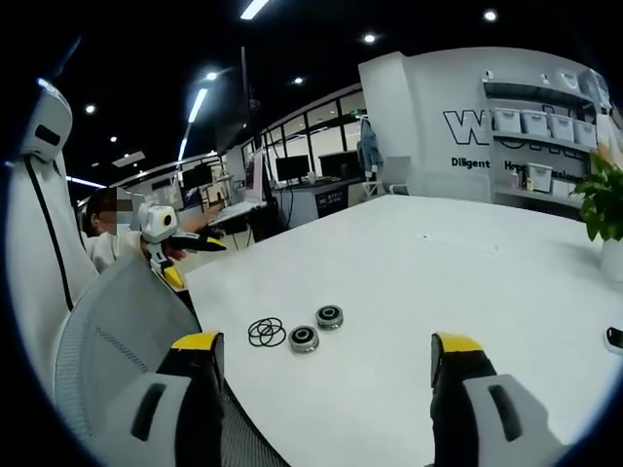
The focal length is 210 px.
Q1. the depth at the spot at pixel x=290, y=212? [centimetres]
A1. 255 cm

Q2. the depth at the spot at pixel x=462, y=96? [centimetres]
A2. 158 cm

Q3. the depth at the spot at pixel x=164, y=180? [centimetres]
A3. 400 cm

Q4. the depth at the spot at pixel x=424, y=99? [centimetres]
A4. 191 cm

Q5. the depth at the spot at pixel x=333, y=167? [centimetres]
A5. 325 cm

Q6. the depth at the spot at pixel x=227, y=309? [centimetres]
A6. 37 cm

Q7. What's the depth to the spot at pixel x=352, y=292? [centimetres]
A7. 37 cm

